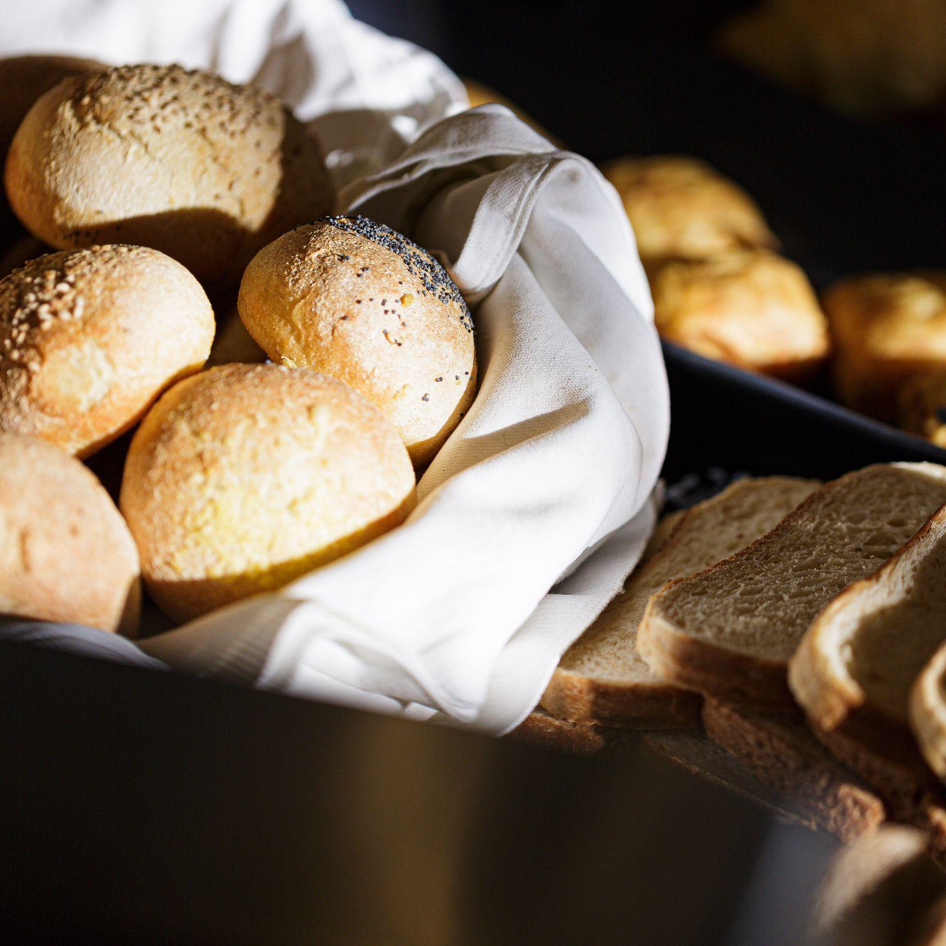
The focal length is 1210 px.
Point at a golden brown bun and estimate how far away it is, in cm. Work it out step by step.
Pixel: (164, 167)
Edge pixels: (11, 153), (329, 181)
Size in pixels = sqrt((329 - 11)**2 + (181 - 153)**2) = 319 px
Actual size ~ 9.6 cm
Distance from the camera = focal length * actual size / size in pixels = 1210 * 9.6 / 319 = 36.4 cm
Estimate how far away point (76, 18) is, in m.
0.474
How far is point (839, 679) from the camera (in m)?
0.304
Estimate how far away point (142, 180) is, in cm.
35.4
